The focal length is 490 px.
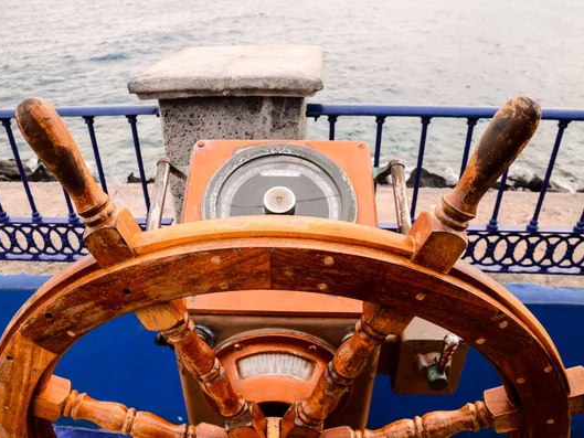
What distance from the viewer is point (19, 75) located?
1322cm

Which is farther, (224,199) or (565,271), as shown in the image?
(565,271)

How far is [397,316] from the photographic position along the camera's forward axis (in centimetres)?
72

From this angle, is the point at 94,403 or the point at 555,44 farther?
the point at 555,44

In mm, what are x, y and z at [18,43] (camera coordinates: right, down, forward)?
(-10059, -6448, 17701)

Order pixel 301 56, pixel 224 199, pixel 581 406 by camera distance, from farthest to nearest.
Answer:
pixel 301 56 → pixel 224 199 → pixel 581 406

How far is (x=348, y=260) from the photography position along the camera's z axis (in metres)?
0.65

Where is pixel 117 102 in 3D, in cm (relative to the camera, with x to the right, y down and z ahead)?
(-379, -254, 1051)

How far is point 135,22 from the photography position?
853 inches

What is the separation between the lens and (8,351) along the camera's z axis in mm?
753

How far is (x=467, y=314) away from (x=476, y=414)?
335mm

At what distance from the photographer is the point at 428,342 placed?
1.09 m

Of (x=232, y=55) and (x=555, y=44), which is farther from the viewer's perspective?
(x=555, y=44)

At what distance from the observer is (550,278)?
288 cm

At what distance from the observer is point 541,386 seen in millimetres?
782

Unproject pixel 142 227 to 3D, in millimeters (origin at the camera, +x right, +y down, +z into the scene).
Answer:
(-876, 52, 2847)

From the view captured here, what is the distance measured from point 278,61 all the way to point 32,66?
14505 mm

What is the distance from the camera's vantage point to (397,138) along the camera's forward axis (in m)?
9.28

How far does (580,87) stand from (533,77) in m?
1.36

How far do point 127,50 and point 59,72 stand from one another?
305 centimetres

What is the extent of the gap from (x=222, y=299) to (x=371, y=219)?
18.9 inches

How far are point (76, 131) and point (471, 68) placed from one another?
35.7 ft

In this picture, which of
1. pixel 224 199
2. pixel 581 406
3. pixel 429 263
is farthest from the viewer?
pixel 224 199
